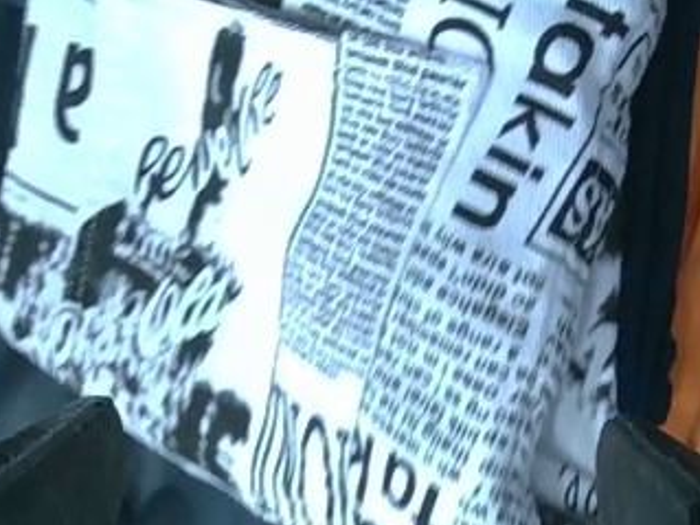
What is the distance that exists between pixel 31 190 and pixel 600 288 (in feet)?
0.642

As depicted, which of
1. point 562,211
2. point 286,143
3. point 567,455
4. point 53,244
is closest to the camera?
point 562,211

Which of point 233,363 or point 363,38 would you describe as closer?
point 363,38

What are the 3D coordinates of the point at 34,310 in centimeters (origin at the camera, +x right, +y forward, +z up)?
(-10.7, 32.6, -1.7)

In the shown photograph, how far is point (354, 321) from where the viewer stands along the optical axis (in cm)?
23.0

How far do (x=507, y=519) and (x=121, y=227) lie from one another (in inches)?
6.29

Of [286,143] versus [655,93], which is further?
[286,143]

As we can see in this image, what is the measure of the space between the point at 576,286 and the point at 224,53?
0.121m

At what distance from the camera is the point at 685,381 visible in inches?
9.38

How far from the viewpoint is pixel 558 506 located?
0.753 feet

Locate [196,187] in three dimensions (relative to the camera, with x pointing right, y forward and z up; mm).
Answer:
(-45, 287, 22)

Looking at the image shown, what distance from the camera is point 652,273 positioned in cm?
22.7

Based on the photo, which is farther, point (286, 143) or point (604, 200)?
point (286, 143)

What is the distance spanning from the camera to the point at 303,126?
0.246m

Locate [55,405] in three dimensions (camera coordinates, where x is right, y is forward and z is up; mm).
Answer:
(-117, 382, -58)

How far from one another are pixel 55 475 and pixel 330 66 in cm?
14.0

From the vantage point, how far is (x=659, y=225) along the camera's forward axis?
0.747 ft

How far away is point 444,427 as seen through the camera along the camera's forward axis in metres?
0.213

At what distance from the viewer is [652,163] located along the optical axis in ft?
0.741

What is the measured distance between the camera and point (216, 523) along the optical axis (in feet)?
1.214

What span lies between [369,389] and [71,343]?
0.131 metres

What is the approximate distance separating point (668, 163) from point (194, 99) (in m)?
0.137

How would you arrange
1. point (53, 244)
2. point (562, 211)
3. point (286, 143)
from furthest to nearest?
point (53, 244) > point (286, 143) > point (562, 211)
